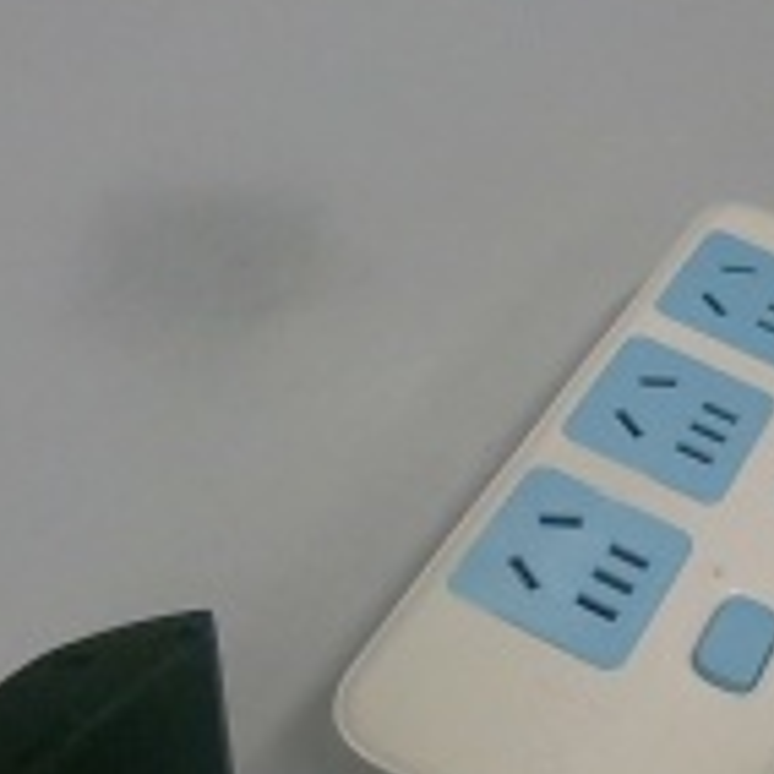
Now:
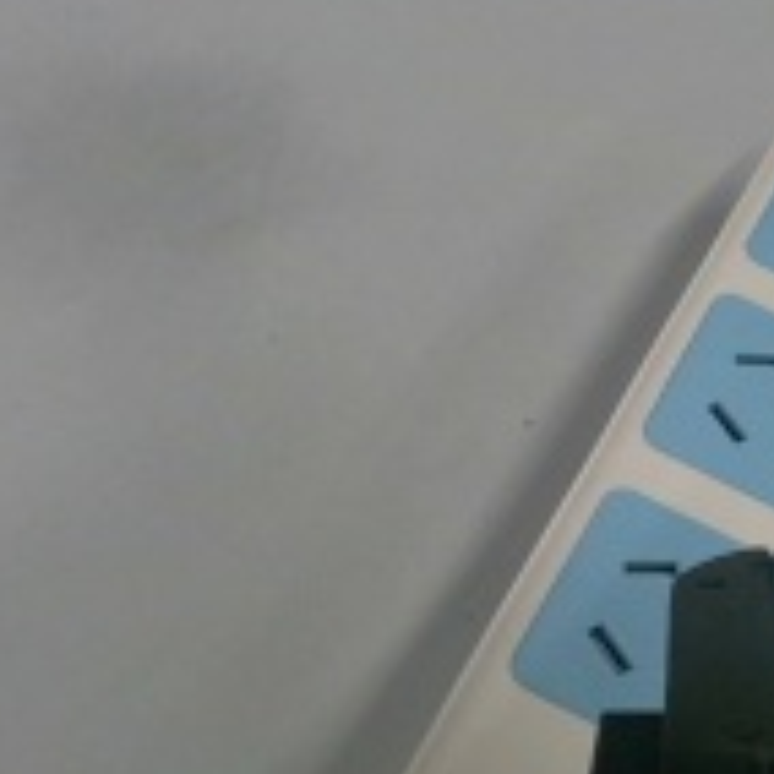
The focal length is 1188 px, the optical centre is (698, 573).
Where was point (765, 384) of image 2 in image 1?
[662, 398]
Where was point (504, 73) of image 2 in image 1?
[491, 191]
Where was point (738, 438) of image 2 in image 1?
[637, 434]
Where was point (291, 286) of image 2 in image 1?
[315, 341]
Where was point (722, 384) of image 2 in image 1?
[628, 397]
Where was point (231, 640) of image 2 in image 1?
[253, 587]
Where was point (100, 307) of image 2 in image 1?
[171, 354]
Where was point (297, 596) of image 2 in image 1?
[304, 559]
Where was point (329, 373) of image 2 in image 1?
[340, 403]
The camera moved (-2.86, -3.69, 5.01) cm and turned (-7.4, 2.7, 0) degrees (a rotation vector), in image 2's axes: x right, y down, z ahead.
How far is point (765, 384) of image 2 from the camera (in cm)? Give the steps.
In image 1: (662, 398)
Lens distortion: small
Corrected for the turn = (662, 398) rotated by (7.4, -2.7, 0) degrees = (604, 237)
Parallax in x = 604 - 765 = -161 px
Pixels from centre = 604 - 698 = -94 px
Depth = (focal length * move right - pixels from centre * move ahead) / parallax = (1188 * (-2.86) - (-94) * 5.01) / (-161) = (-3397.68 - (-470.94)) / (-161) = -2926.74 / (-161) = 18.2 cm
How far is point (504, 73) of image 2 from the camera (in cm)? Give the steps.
In image 1: (491, 191)
Lens distortion: small
Corrected for the turn = (491, 191) rotated by (7.4, -2.7, 0) degrees = (420, 9)
Parallax in x = 420 - 504 = -84 px
Pixels from centre = 420 - 698 = -278 px
Depth = (focal length * move right - pixels from centre * move ahead) / parallax = (1188 * (-2.86) - (-278) * 5.01) / (-84) = (-3397.68 - (-1392.78)) / (-84) = -2004.9 / (-84) = 23.9 cm
